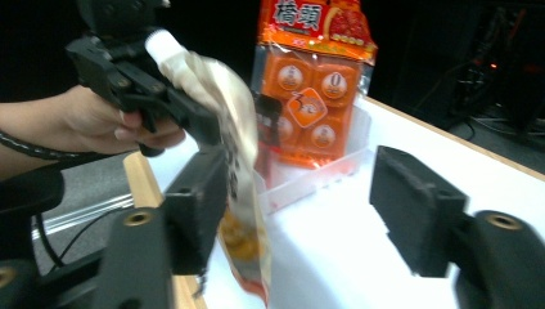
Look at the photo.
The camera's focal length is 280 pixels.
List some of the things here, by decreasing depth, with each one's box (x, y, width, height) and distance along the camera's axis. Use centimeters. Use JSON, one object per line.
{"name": "orange snack package", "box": [252, 0, 126, 169], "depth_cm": 42.0}
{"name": "clear plastic bin", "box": [255, 106, 115, 109], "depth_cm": 36.4}
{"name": "black braided bracelet", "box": [0, 131, 96, 30], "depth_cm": 27.2}

